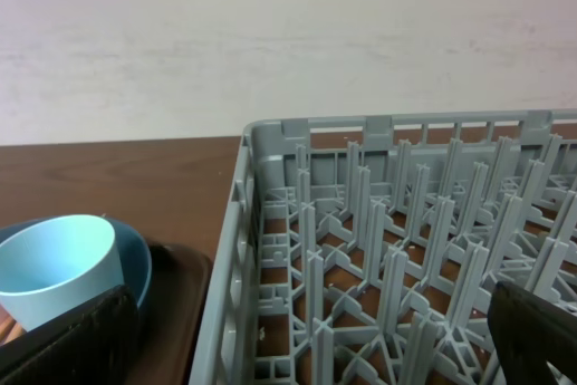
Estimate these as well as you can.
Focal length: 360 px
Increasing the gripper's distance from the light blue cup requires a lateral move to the right.
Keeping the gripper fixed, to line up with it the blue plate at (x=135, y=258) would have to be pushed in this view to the right.
